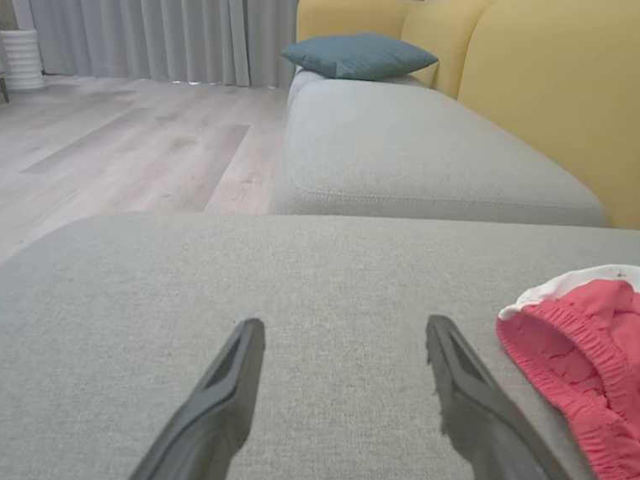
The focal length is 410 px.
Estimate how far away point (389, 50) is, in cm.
159.6
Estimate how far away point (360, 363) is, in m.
0.253
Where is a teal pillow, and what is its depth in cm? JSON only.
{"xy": [344, 56], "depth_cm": 152.1}
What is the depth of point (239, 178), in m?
1.564
